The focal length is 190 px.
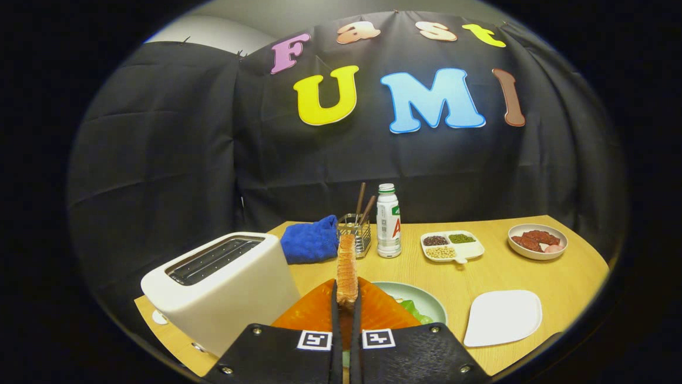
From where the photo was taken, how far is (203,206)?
79.3 cm

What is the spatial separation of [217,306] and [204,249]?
0.12 meters

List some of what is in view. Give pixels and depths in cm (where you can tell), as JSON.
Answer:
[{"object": "bread slice", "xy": [347, 270]}, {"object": "plate", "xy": [430, 299], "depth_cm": 23.3}]

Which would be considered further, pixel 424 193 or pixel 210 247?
pixel 424 193

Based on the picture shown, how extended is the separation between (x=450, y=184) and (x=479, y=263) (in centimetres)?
35.3

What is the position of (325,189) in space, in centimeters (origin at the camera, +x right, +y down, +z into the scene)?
(-6.5, -1.2, 78.4)

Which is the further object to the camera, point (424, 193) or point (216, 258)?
point (424, 193)

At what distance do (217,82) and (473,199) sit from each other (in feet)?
4.81

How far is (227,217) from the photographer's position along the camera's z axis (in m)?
0.92

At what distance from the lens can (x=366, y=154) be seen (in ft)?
2.29

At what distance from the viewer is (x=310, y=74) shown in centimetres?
72.8

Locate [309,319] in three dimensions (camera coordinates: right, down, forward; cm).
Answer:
(-1.7, 7.5, 7.8)

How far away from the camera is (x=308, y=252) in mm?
461

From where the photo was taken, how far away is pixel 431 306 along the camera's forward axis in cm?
22.2

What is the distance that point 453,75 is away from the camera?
501 millimetres

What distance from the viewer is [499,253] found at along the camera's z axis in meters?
0.34

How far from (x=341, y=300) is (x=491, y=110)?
79.0 centimetres

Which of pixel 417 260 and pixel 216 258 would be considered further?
pixel 417 260
